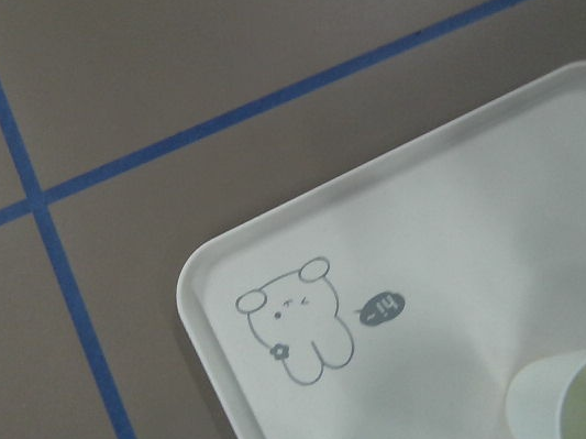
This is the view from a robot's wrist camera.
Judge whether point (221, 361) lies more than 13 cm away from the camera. yes
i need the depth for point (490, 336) about 28.9 cm
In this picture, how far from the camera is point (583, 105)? about 32.0 cm
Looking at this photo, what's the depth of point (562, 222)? about 30.3 cm
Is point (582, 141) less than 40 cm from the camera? yes
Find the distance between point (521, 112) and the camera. about 31.9 cm
